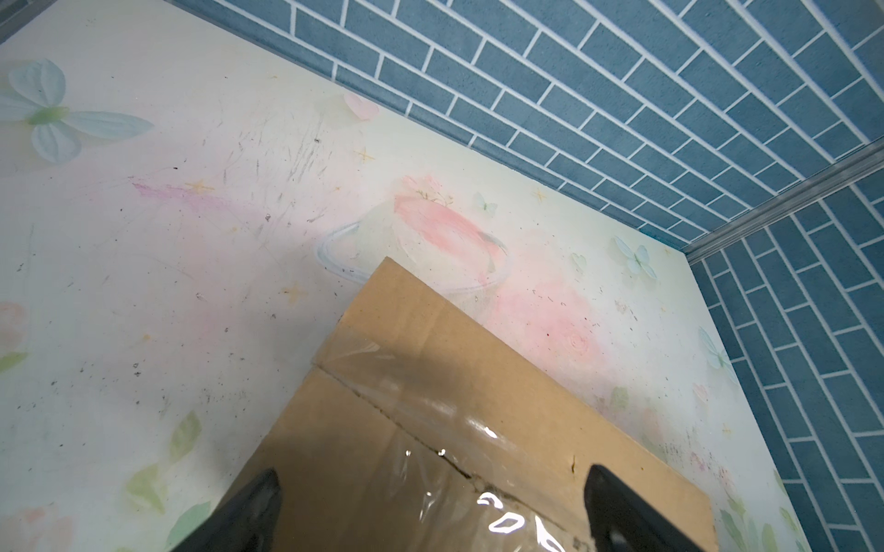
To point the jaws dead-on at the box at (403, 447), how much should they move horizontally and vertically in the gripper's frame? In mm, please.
Left 11 millimeters, down 31 millimeters
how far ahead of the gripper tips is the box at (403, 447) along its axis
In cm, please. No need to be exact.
4 centimeters
